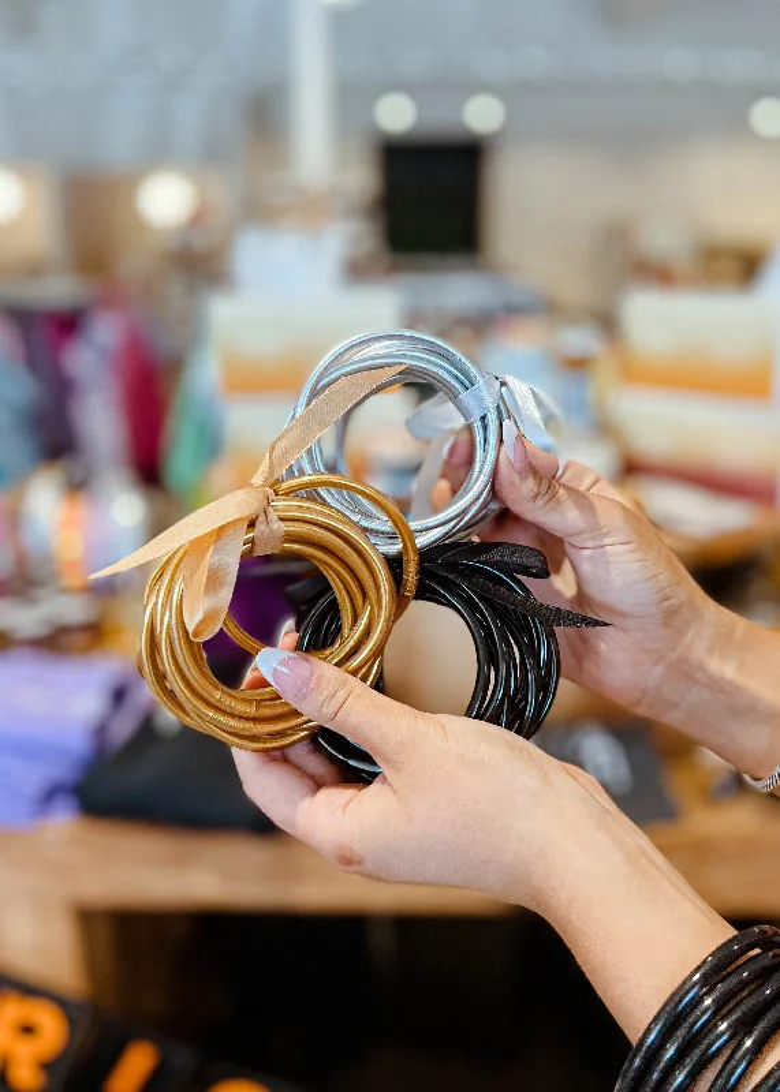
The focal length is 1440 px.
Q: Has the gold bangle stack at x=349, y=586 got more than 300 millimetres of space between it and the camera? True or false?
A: true
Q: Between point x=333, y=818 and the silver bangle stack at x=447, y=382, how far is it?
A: 143 millimetres
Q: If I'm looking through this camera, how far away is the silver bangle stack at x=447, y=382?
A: 459 millimetres
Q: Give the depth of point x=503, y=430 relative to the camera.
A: 461 millimetres
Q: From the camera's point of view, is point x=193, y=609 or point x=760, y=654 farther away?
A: point x=760, y=654
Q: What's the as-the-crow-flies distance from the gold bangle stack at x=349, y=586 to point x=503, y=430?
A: 70 millimetres
